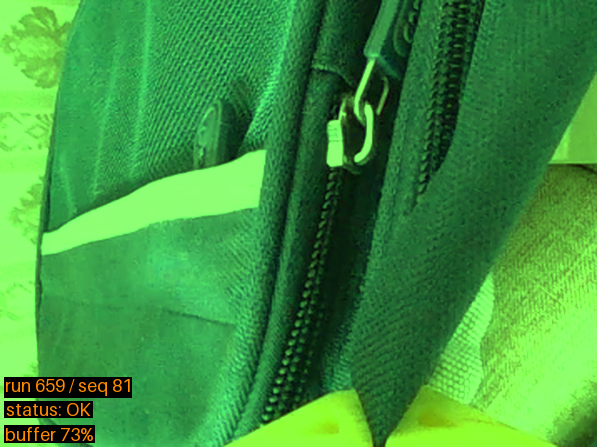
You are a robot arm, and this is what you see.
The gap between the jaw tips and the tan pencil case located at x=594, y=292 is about 2.3 inches.
